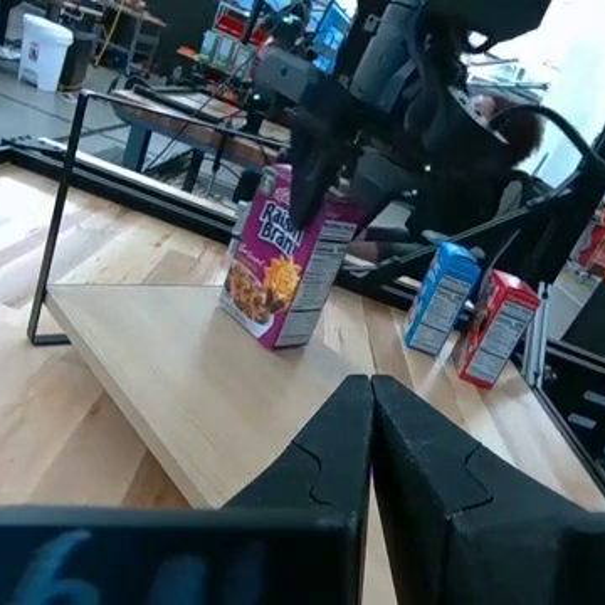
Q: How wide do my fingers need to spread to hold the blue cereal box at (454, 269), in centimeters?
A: Approx. 5.2 cm.
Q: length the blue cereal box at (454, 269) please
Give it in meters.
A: Approx. 0.134 m.
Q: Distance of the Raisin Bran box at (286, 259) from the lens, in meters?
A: Approx. 0.413 m.
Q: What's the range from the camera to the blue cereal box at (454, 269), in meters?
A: Approx. 0.636 m.
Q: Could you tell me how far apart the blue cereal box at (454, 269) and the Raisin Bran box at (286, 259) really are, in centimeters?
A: Approx. 28.7 cm.
